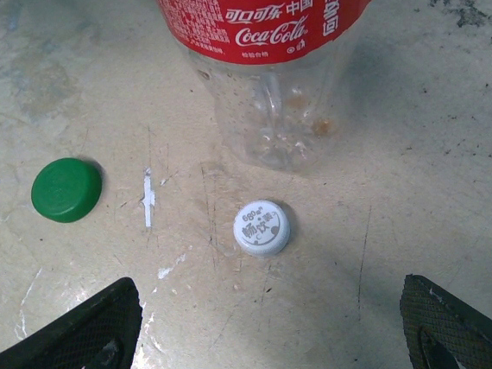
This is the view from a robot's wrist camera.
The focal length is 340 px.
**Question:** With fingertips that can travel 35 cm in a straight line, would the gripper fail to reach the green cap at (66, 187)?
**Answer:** no

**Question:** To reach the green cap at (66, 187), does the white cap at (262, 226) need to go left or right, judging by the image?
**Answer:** left

